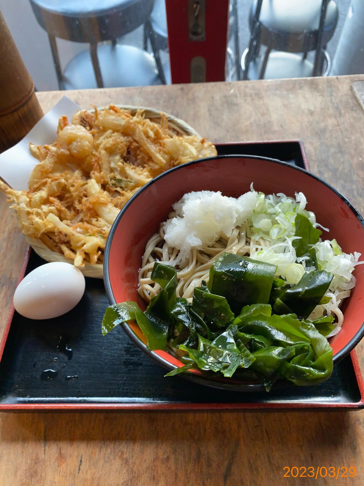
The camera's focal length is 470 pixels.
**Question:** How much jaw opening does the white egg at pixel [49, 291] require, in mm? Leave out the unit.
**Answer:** 42

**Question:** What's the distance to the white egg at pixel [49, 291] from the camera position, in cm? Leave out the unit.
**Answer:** 36.4

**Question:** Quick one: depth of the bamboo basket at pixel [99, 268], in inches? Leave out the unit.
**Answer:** 15.5

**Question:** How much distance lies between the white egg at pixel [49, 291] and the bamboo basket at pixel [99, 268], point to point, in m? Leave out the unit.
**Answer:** 0.047

